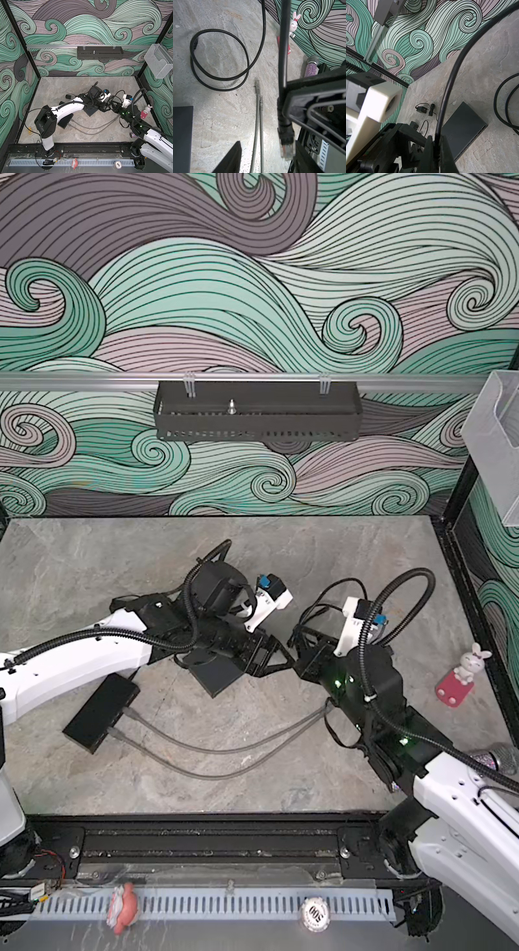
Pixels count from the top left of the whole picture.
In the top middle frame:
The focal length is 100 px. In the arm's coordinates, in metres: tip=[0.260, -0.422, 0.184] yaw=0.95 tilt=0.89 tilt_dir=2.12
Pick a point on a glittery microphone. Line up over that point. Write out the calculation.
Glittery microphone: at (311, 67)
Going straight down, the gripper lands at: (266, 145)
Error right in the image ≈ 0.274 m
Error up in the image ≈ 0.224 m
Image right, in the arm's axes = (cos(yaw), sin(yaw)) = (cos(0.95), sin(0.95)) = (0.582, 0.813)
Image up, in the arm's axes = (-sin(yaw), cos(yaw)) = (-0.813, 0.582)
Move = error right * image right + error up * image up = 0.274 * (0.582, 0.813) + 0.224 * (-0.813, 0.582) = (-0.023, 0.353) m
New position = tip + move = (0.260, -0.422) + (-0.023, 0.353) = (0.237, -0.069) m
Distance to move = sqrt((-0.023)^2 + 0.353^2) = 0.354 m
Lined up before moving (within 0.02 m)? 0.354 >= 0.02, so no
